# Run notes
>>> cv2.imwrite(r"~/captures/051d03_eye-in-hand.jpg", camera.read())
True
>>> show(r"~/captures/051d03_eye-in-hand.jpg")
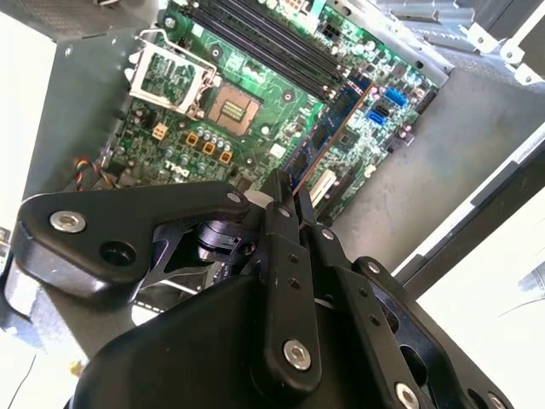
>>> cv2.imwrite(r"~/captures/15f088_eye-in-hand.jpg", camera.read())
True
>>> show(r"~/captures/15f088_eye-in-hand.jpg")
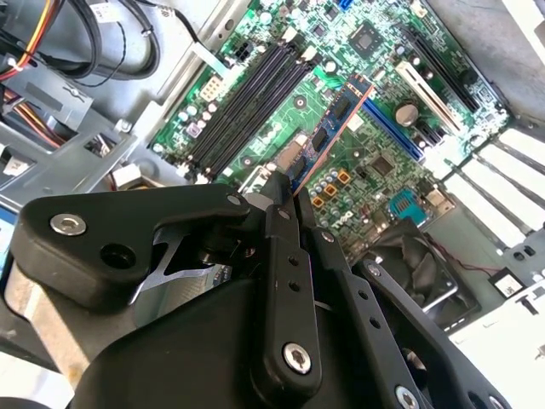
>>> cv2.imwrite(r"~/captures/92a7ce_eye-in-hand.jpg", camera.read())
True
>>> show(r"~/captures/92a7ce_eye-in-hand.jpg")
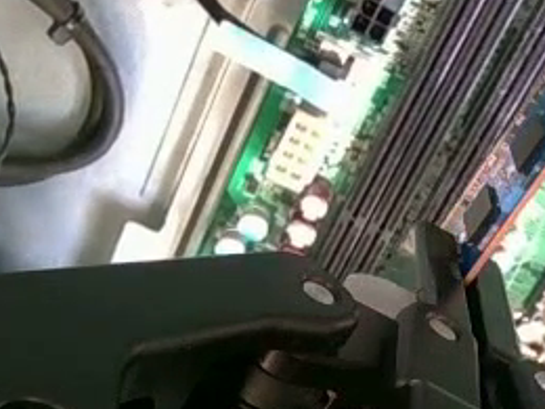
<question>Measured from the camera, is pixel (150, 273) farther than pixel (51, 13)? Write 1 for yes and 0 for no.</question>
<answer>0</answer>
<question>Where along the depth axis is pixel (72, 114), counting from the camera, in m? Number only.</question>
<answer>0.252</answer>
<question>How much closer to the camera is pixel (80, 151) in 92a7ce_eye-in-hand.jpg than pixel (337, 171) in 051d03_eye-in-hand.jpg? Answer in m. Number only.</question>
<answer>0.109</answer>
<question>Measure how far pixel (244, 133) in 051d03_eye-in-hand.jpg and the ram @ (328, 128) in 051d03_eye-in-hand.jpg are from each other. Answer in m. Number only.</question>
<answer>0.190</answer>
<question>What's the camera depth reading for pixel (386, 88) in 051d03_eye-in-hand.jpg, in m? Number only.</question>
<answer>0.305</answer>
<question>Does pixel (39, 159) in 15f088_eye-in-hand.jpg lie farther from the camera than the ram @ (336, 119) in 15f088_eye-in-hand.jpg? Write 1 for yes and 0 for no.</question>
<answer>1</answer>
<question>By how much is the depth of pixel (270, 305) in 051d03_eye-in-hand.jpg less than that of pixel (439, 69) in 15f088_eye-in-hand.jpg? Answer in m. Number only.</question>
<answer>0.213</answer>
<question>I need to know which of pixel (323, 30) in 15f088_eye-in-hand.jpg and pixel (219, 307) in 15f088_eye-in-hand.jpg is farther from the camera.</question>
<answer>pixel (323, 30) in 15f088_eye-in-hand.jpg</answer>
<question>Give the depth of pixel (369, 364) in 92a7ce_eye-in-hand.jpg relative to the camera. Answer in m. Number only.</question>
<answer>0.111</answer>
